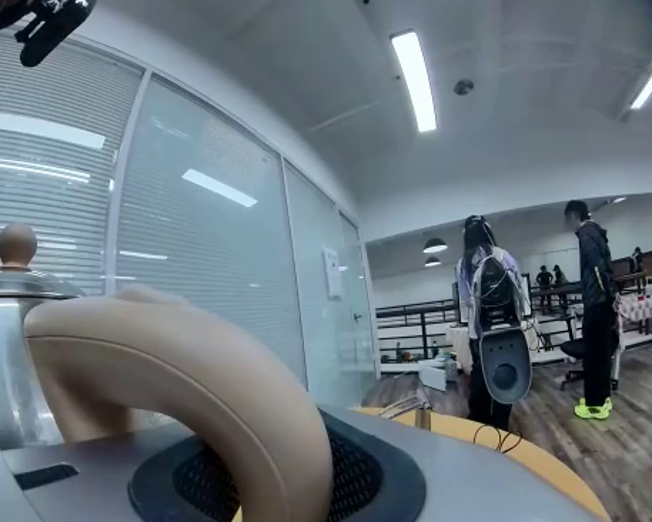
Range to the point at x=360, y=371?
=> 229.6 cm.
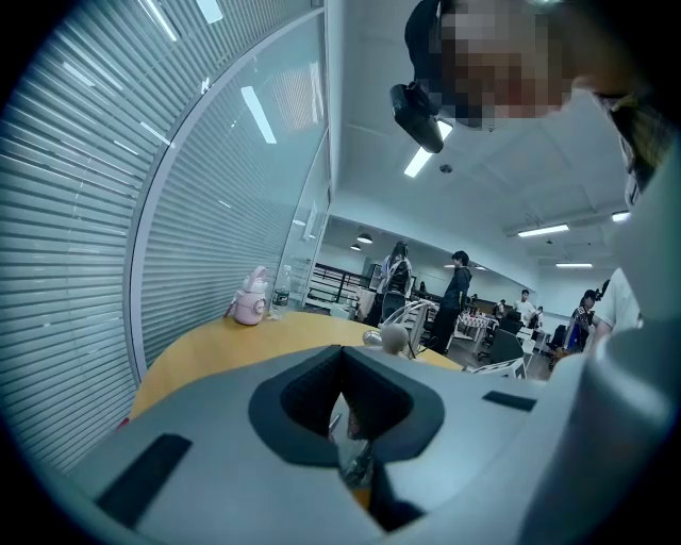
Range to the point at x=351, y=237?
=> 488.0 cm.
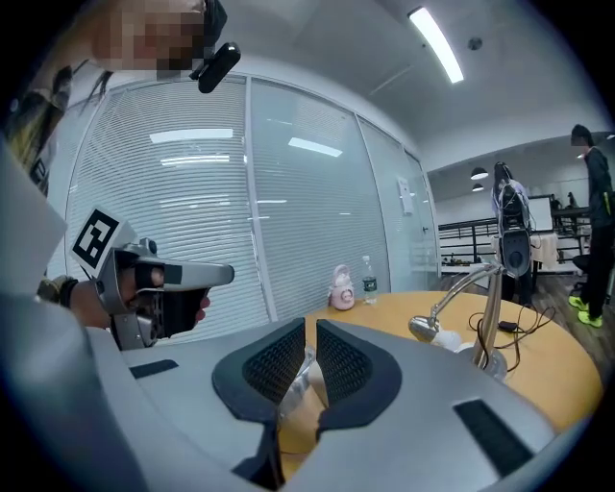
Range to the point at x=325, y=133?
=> 94.8 cm.
